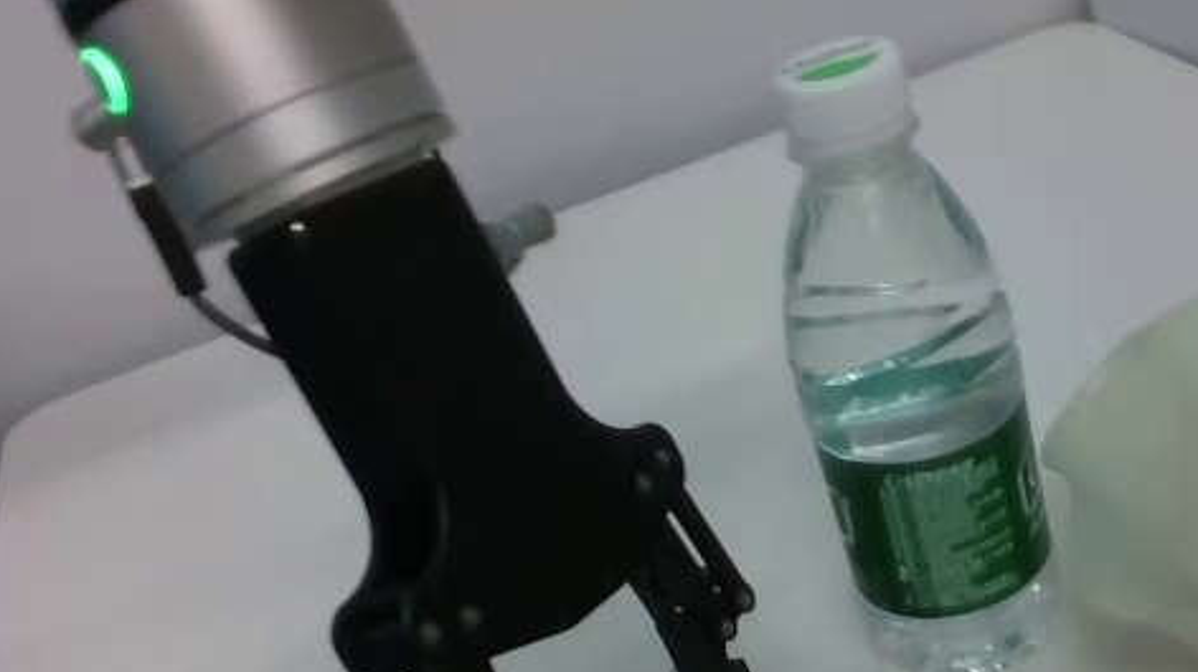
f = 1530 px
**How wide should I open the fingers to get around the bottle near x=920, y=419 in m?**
0.058 m

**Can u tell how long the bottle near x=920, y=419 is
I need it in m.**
0.179 m

